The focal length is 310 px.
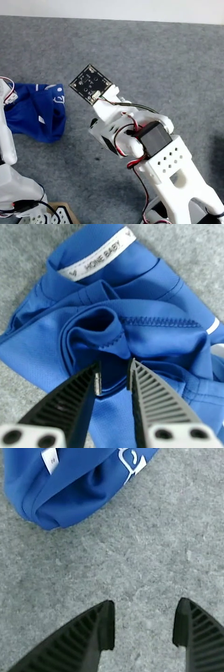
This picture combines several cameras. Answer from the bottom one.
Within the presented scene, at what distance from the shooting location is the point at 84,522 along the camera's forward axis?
0.287 m

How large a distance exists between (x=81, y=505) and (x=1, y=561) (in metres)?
0.084

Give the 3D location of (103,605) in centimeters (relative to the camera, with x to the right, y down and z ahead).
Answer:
(-0.3, 1.9, 12.8)

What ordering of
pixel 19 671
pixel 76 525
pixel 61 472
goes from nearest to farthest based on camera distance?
pixel 19 671, pixel 61 472, pixel 76 525

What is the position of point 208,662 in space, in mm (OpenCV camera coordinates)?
(29, 31, 92)

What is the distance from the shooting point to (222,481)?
0.977ft

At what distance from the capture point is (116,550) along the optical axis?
11.13 inches

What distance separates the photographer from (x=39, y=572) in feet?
0.911

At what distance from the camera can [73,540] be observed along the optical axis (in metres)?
0.283

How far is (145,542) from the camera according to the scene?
285 millimetres

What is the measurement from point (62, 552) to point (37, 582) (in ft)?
0.108

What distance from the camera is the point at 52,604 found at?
273mm

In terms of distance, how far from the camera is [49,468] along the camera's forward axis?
0.813ft

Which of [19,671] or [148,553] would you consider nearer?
[19,671]

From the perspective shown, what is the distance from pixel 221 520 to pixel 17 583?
0.194 meters

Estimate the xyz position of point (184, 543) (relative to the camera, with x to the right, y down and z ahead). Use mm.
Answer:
(68, -15, 285)

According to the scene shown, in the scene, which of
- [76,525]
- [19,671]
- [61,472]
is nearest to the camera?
[19,671]

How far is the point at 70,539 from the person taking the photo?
0.283 metres

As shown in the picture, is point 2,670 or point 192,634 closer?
point 192,634

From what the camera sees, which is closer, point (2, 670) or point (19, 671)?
point (19, 671)

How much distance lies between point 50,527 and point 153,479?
10.8 cm

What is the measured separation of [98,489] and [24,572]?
0.095 metres

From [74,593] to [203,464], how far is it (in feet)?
0.582
